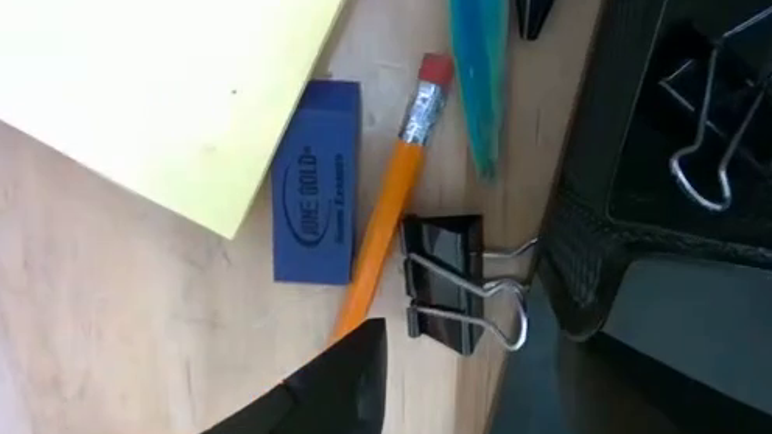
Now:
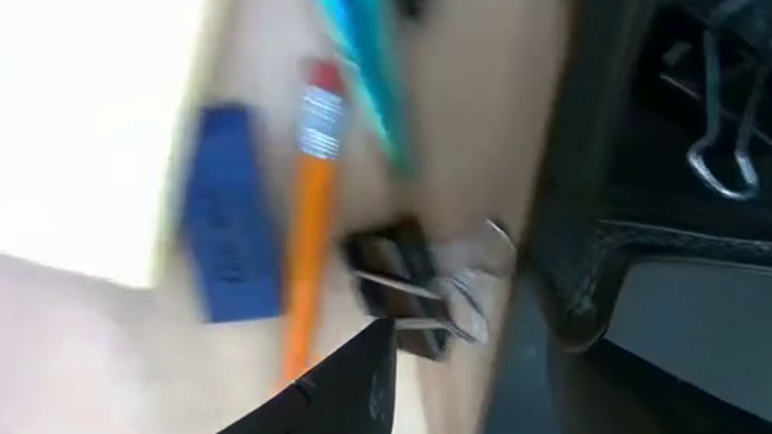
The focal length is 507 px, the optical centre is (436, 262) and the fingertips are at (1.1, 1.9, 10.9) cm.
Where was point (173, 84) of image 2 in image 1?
[297, 42]
